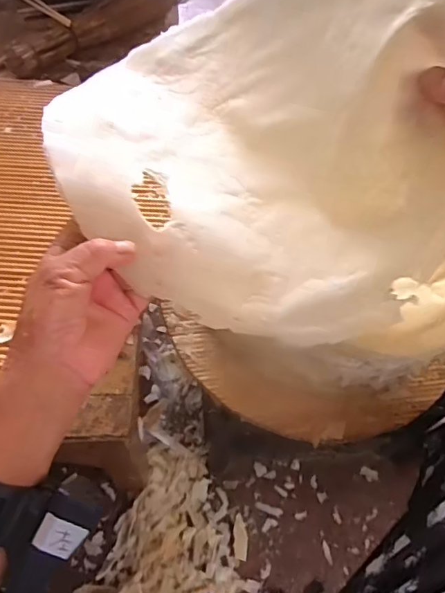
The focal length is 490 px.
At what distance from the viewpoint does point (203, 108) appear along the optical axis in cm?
44.0

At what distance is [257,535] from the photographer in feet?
2.70

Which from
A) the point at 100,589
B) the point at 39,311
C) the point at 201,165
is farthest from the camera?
the point at 100,589

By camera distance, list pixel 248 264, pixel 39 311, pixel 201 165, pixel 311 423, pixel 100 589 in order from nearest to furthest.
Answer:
pixel 39 311, pixel 248 264, pixel 201 165, pixel 311 423, pixel 100 589

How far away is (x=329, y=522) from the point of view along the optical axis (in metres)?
0.83

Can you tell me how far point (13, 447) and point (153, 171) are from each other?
8.43 inches

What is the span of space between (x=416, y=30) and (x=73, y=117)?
0.852 ft

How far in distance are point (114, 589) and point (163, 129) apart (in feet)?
2.30

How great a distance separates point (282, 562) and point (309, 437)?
1.006 feet

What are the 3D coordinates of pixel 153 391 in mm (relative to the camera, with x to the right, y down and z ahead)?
(-127, 171, 918)

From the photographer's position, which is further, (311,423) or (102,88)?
(311,423)

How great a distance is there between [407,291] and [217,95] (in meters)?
0.26

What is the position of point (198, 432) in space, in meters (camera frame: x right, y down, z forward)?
(-0.043, 0.235, 0.889)

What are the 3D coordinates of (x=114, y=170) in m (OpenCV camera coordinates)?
(-0.081, -0.095, 0.361)

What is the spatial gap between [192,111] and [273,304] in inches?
8.07

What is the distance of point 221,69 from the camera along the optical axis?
45.5 centimetres

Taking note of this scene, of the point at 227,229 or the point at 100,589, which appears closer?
the point at 227,229

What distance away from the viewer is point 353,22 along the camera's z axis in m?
0.36

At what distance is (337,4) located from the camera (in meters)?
0.37

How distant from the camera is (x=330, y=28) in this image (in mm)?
377

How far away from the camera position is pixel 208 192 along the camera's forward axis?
1.271ft

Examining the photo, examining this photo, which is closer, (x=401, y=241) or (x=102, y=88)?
(x=401, y=241)

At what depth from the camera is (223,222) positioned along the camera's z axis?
37.2cm
